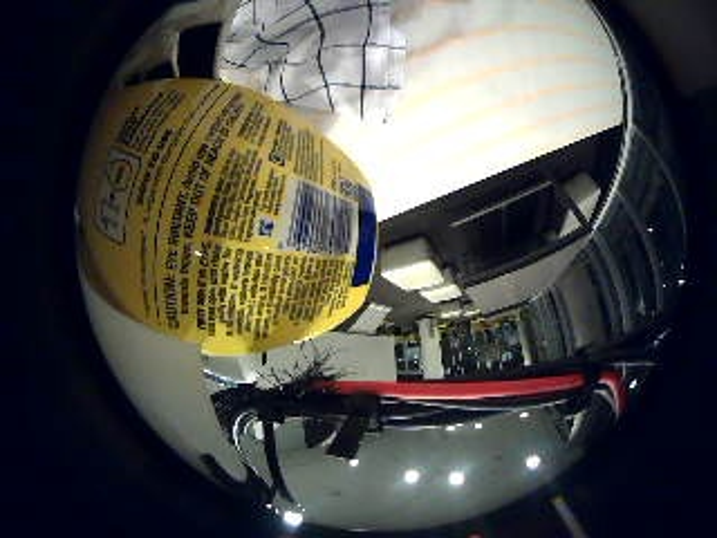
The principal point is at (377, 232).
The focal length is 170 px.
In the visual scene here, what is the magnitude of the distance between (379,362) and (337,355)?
94.4 cm

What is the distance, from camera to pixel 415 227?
4.837 ft

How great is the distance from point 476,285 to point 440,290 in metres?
1.367

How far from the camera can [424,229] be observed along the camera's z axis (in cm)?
149.8

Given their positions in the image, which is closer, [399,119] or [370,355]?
[399,119]

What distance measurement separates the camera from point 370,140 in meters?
0.269

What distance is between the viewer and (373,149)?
0.282 m

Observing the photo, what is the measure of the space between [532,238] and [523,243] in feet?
0.450

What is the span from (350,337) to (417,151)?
3.160 meters

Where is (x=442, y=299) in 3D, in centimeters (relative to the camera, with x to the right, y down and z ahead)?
(102.7, 123.9, 253.2)

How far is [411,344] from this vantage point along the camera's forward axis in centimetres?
471.0

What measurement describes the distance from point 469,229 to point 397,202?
1.334m

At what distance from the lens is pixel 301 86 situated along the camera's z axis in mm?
161

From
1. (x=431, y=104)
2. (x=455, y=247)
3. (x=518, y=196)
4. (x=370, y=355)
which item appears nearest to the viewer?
(x=431, y=104)

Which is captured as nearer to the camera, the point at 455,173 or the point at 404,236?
the point at 455,173

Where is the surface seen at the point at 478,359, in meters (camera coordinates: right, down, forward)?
(2.927, 4.047, 3.644)

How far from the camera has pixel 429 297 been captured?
2.360 metres

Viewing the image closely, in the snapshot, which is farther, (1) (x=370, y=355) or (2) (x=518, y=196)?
(1) (x=370, y=355)

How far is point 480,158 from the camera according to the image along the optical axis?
0.297m

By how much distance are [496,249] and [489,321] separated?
12.750ft

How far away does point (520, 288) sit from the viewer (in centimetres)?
108.5

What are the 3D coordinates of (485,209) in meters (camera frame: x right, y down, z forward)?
(0.809, -0.112, 1.167)

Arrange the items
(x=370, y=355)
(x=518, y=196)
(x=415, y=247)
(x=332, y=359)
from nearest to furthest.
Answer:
(x=518, y=196) < (x=415, y=247) < (x=332, y=359) < (x=370, y=355)
